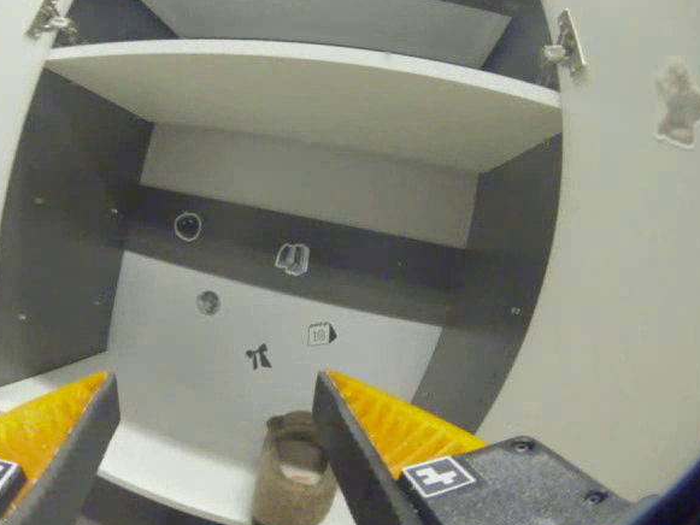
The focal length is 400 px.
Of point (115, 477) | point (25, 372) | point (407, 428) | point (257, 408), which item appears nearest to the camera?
point (407, 428)

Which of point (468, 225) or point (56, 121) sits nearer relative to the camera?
point (56, 121)

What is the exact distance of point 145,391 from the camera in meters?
0.475

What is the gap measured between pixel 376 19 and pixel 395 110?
0.185 metres

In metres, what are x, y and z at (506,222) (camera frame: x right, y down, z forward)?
(0.168, -0.042, 0.382)

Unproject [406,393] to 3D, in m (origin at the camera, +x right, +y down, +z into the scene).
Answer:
(0.092, 0.207, 0.523)

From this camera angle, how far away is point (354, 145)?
0.485 meters

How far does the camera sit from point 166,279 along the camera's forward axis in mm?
527

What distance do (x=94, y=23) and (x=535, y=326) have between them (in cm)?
54.9

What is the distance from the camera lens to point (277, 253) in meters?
0.522

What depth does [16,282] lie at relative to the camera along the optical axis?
303 millimetres

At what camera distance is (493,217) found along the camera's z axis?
0.426m

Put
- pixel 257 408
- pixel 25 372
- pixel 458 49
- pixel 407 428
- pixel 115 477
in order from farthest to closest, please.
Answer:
pixel 257 408 → pixel 458 49 → pixel 25 372 → pixel 115 477 → pixel 407 428

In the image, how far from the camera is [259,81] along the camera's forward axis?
296 mm

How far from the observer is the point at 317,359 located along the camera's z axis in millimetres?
525

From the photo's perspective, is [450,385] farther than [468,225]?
No

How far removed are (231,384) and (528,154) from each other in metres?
0.508

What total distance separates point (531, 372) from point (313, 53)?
293 mm

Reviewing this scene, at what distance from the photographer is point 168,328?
0.530 meters

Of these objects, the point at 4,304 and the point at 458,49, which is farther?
the point at 458,49

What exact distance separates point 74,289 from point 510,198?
21.61 inches

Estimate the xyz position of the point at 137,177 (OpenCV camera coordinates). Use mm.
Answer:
(-316, -147, 509)

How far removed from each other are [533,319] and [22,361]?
1.773 feet
